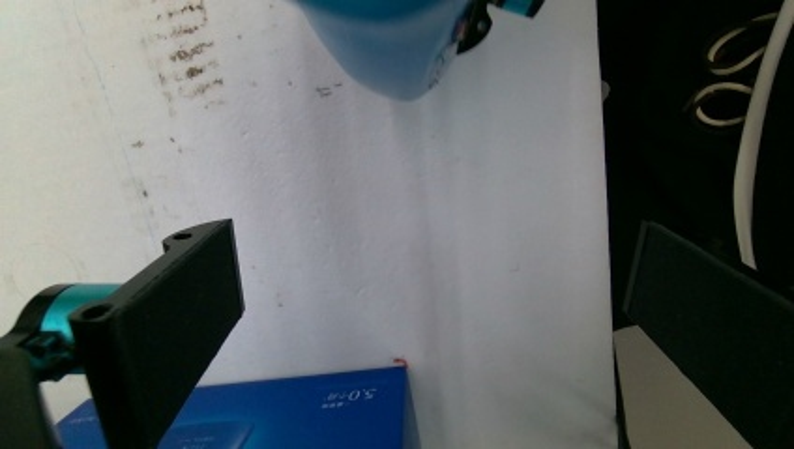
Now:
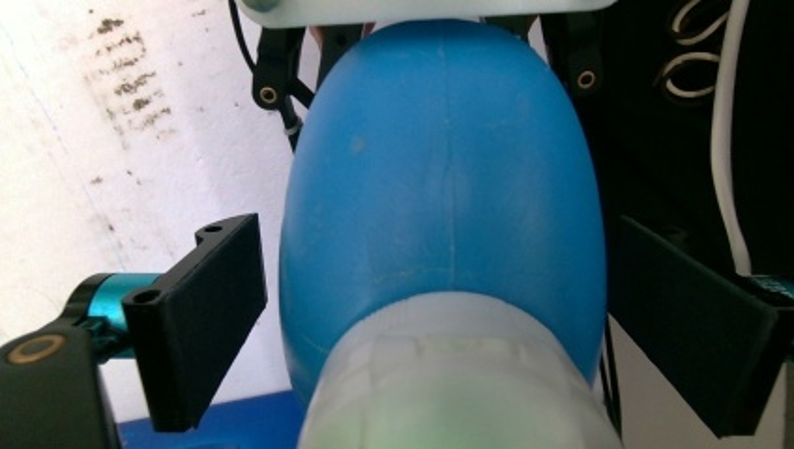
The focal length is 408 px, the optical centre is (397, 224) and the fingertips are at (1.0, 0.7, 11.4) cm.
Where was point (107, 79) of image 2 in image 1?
[164, 44]
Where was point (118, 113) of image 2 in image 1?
[170, 79]
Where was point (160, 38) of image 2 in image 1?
[222, 9]
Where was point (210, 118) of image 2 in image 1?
[262, 94]
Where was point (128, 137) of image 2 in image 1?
[176, 104]
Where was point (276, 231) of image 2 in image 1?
[311, 213]
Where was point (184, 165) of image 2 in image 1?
[229, 138]
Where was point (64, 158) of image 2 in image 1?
[108, 118]
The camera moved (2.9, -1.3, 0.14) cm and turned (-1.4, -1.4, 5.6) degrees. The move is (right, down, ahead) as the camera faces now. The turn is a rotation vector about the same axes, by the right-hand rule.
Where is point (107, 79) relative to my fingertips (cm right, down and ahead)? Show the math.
In image 1: (164, 44)
Lens distortion: small
With the camera's turn undone = (164, 44) rotated by (1.4, 1.4, -5.6) degrees = (158, 58)
Shift in x = 158 − 107 = 51 px
Pixels from centre = 158 − 397 = -239 px
Depth = (focal length × move right − pixels from centre × move ahead) ÷ shift = (408 × 2.9 − (-239) × 0.14) ÷ 51 = (1183.2 − (-33.46)) ÷ 51 = 1216.66 ÷ 51 = 23.9 cm
Right of the camera ≈ -17.1 cm
Down from the camera ≈ -8.6 cm
From the fingertips = (right, down, depth) − fingertips = (-17.1, -8.6, 23.9) − (1.0, 0.7, 11.4) = (-18.1, -9.3, 12.5) cm
If I closed now, would that point be between the fingertips? no
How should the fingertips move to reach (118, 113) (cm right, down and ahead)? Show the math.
In image 1: (170, 79)
Lens distortion: small
With the camera's turn undone = (170, 79) rotated by (1.4, 1.4, -5.6) degrees = (168, 92)
Shift in x = 168 − 118 = 50 px
Pixels from centre = 168 − 397 = -229 px
Depth = (focal length × move right − pixels from centre × move ahead) ÷ shift = (408 × 2.9 − (-229) × 0.14) ÷ 50 = (1183.2 − (-32.06)) ÷ 50 = 1215.26 ÷ 50 = 24.3 cm
Right of the camera ≈ -16.8 cm
Down from the camera ≈ -6.7 cm
From the fingertips = (right, down, depth) − fingertips = (-16.8, -6.7, 24.3) − (1.0, 0.7, 11.4) = (-17.8, -7.4, 12.9) cm
If I closed now, would that point be between the fingertips? no
